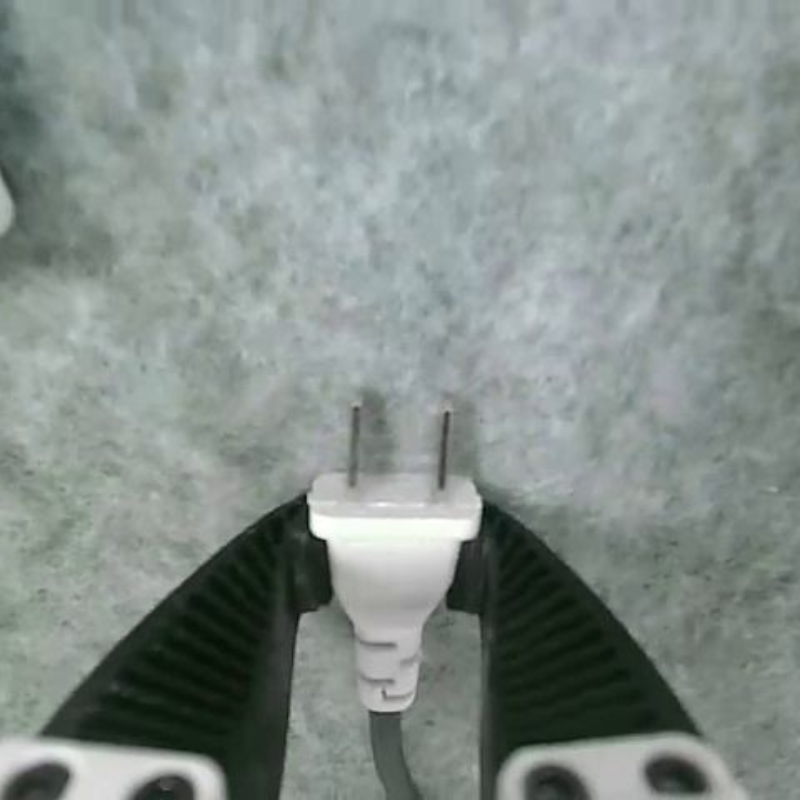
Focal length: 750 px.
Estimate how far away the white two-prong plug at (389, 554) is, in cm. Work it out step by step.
Physical size ~ 2.2 cm
Edge pixels: (332, 572), (477, 529)
Size in pixels = sqrt((477 - 332)**2 + (572 - 529)**2) = 151 px
Distance = focal length * physical size / size in pixels = 750 * 2.2 / 151 = 10.9 cm
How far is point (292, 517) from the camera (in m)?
0.113
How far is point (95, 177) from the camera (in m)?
0.097
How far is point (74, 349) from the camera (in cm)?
10.7
